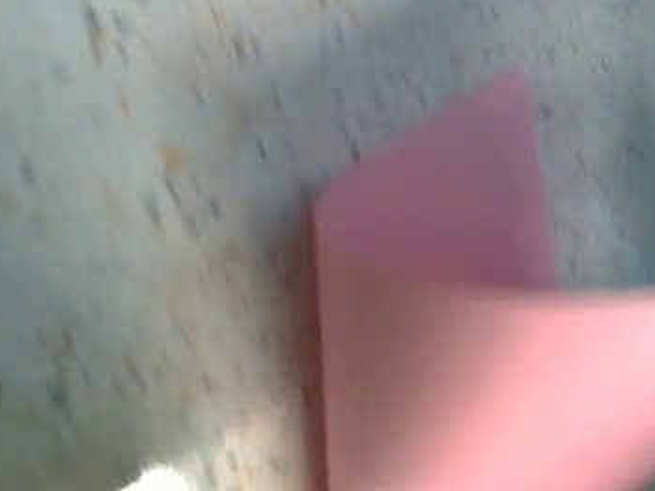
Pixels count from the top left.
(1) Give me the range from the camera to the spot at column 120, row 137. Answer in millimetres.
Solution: 92 millimetres.
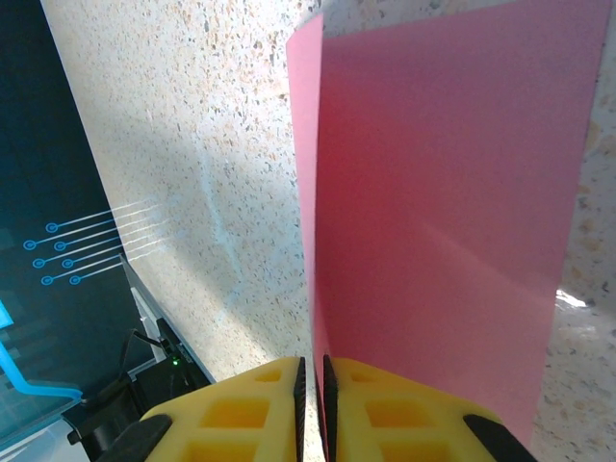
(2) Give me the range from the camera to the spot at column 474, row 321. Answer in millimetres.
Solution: 112 millimetres.
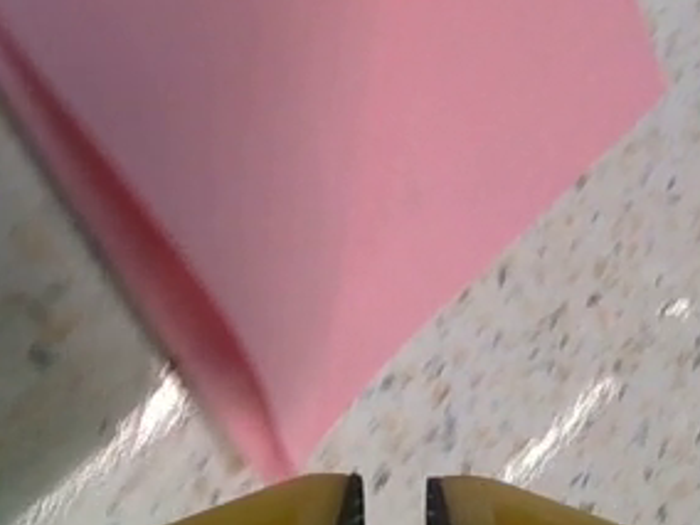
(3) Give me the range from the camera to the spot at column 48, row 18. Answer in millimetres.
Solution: 97 millimetres.
